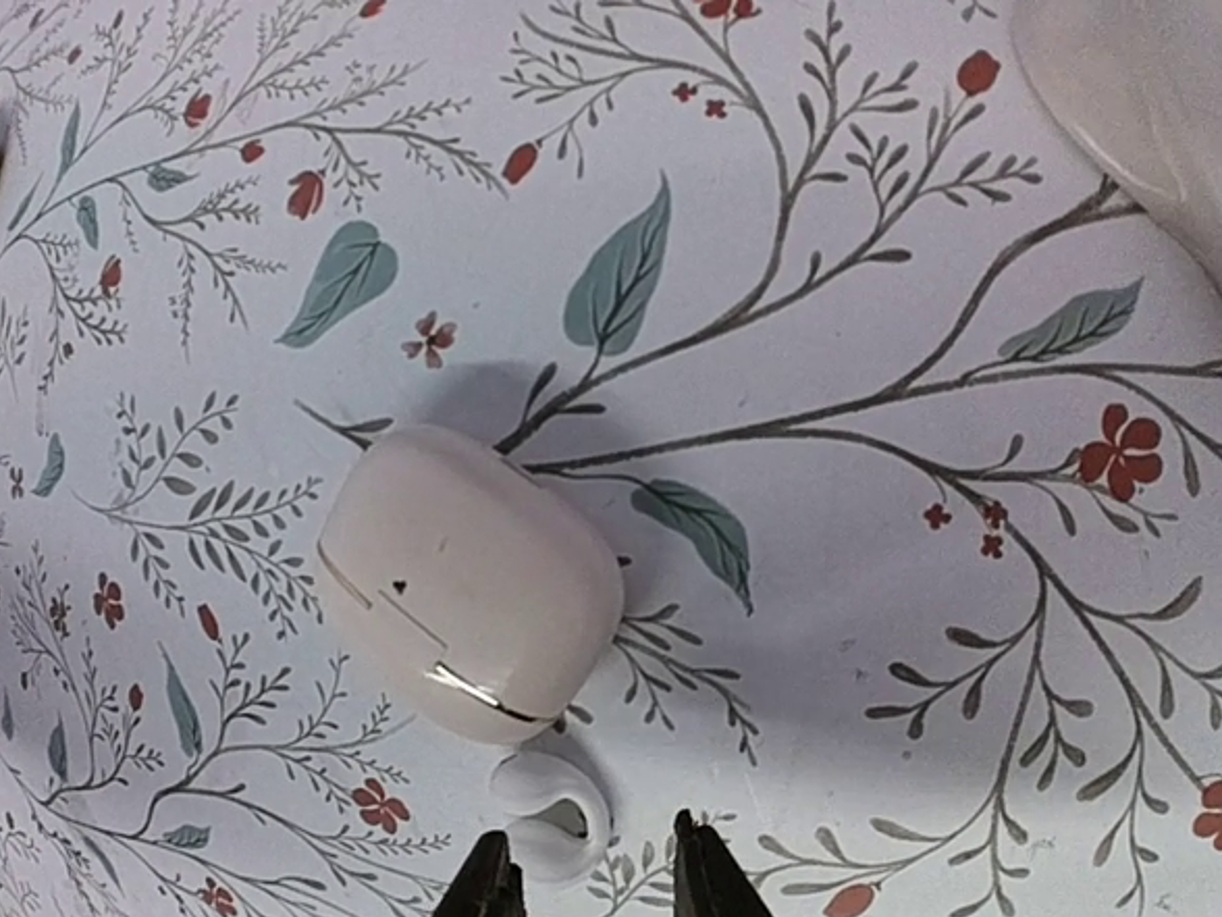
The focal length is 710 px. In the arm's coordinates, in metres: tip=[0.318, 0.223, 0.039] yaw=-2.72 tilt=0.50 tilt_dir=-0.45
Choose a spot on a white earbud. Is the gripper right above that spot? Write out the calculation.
White earbud: pixel (545, 791)
Going straight down, the gripper lands at: (652, 768)
Gap right in the image: about -0.019 m
Gap up in the image: about -0.005 m
Image right, in the arm's axes = (cos(yaw), sin(yaw)) = (cos(-2.72), sin(-2.72)) = (-0.912, -0.409)
Image up, in the arm's axes = (-sin(yaw), cos(yaw)) = (0.409, -0.912)
Move = gap right * image right + gap up * image up = -0.019 * (-0.912, -0.409) + (-0.005) * (0.409, -0.912) = (0.015, 0.012) m
New position = tip + move = (0.318, 0.223) + (0.015, 0.012) = (0.333, 0.235) m
Distance to move = sqrt(0.015^2 + 0.012^2) = 0.019 m
Lined up (within 0.02 m)? 0.019 < 0.02, so yes
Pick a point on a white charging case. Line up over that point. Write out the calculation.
White charging case: pixel (466, 583)
Going straight down, the gripper lands at: (652, 768)
Gap right in the image: about -0.022 m
Gap up in the image: about 0.038 m
Image right, in the arm's axes = (cos(yaw), sin(yaw)) = (cos(-2.72), sin(-2.72)) = (-0.912, -0.409)
Image up, in the arm's axes = (-sin(yaw), cos(yaw)) = (0.409, -0.912)
Move = gap right * image right + gap up * image up = -0.022 * (-0.912, -0.409) + 0.038 * (0.409, -0.912) = (0.036, -0.026) m
New position = tip + move = (0.318, 0.223) + (0.036, -0.026) = (0.354, 0.197) m
Distance to move = sqrt(0.036^2 + (-0.026)^2) = 0.044 m
Lined up already (within 0.02 m)? 0.044 >= 0.02, so no
